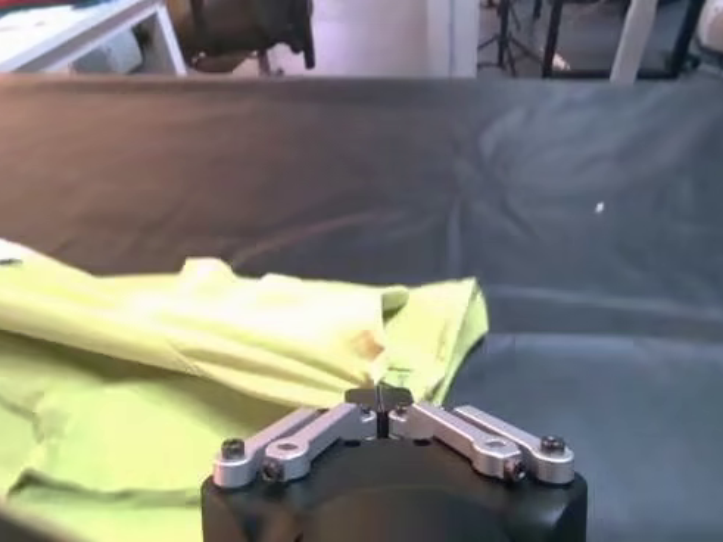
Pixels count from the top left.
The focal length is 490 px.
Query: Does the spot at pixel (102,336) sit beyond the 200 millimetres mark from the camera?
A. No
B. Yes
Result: B
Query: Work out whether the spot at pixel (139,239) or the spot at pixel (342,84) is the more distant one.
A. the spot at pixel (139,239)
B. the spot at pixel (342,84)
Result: B
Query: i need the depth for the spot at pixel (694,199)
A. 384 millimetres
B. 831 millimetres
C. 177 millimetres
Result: A
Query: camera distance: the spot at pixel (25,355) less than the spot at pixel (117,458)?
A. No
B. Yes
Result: A
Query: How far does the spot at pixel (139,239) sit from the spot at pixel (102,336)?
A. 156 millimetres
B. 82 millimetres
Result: A
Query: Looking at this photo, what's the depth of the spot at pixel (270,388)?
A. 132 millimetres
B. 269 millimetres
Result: B
